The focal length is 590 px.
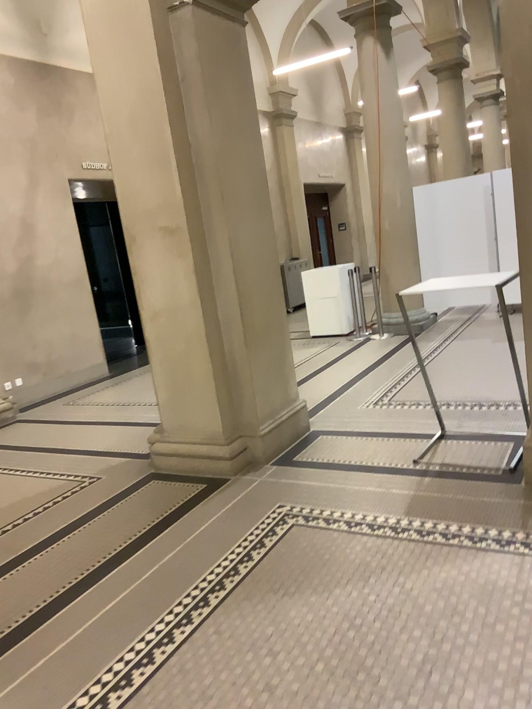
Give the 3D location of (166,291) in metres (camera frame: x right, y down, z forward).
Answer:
(-0.66, -0.37, 3.96)

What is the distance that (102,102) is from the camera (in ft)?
13.1

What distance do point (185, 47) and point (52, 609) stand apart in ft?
10.7

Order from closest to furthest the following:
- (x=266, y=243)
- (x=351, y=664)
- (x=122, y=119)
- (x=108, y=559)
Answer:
1. (x=351, y=664)
2. (x=108, y=559)
3. (x=122, y=119)
4. (x=266, y=243)

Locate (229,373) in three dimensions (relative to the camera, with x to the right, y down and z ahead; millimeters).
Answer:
(-240, 187, 4086)

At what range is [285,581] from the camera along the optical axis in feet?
8.87

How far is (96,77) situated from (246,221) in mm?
1367

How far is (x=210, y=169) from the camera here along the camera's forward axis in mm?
3895

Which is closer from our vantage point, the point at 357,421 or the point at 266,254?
the point at 266,254

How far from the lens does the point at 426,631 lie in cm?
224

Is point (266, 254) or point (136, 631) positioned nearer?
point (136, 631)

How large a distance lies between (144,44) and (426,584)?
3381mm

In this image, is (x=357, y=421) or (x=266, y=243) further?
(x=357, y=421)

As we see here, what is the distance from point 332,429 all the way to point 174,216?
205cm

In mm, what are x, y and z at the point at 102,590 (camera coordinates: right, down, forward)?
(-785, 1178, 2869)

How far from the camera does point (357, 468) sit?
388 centimetres

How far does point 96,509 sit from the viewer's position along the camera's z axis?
380cm

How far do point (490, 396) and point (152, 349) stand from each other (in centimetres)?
278

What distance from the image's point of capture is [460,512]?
3135 millimetres

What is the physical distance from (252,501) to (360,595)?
46.7 inches

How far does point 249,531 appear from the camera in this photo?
10.6 feet

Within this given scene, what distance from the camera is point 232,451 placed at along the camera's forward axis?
13.5 ft

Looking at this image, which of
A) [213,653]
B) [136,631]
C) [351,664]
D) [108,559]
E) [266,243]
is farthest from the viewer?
[266,243]
